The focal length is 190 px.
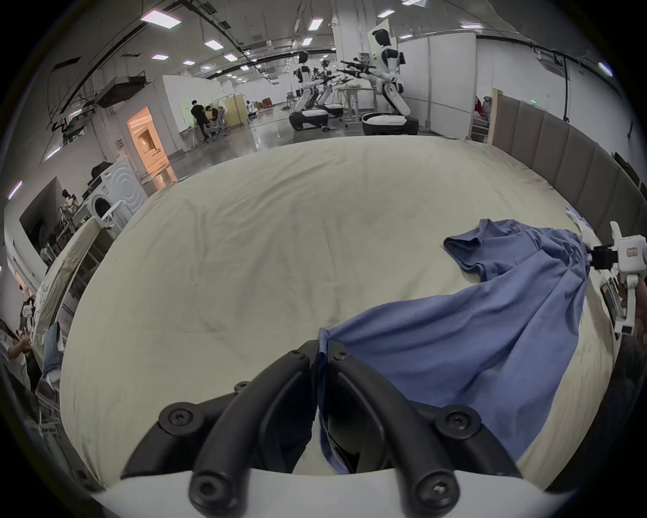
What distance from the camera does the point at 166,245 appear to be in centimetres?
35.0

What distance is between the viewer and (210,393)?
152 mm

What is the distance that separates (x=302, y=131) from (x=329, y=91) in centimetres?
169.9

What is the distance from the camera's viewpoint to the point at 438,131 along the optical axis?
7.512 feet

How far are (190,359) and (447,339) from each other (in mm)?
288

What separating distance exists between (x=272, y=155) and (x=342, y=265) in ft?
1.987

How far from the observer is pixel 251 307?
8.81 inches

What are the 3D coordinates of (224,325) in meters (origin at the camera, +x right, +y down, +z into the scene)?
(-0.123, 0.081, 0.209)

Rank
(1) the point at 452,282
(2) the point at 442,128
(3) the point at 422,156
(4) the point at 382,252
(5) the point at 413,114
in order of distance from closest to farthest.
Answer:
(1) the point at 452,282 < (4) the point at 382,252 < (3) the point at 422,156 < (2) the point at 442,128 < (5) the point at 413,114

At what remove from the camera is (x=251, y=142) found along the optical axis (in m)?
3.189

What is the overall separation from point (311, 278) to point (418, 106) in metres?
3.943

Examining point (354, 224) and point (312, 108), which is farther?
point (312, 108)

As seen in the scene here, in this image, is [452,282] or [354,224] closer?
[452,282]

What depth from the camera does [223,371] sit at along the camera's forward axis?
0.557ft

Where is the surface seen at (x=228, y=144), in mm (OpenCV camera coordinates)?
(-2208, -2675, 3574)

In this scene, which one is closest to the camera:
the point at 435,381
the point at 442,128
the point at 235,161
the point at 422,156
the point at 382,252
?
the point at 435,381

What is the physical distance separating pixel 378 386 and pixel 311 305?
0.156 m

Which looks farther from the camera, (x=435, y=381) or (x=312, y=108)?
(x=312, y=108)

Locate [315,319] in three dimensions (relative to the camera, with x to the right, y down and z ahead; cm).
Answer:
(-0.9, 6.6, 20.6)

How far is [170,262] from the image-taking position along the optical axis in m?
0.305

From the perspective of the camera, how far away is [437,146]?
1.987 ft

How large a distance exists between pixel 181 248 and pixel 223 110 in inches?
278.22

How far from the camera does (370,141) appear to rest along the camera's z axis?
65.5 centimetres
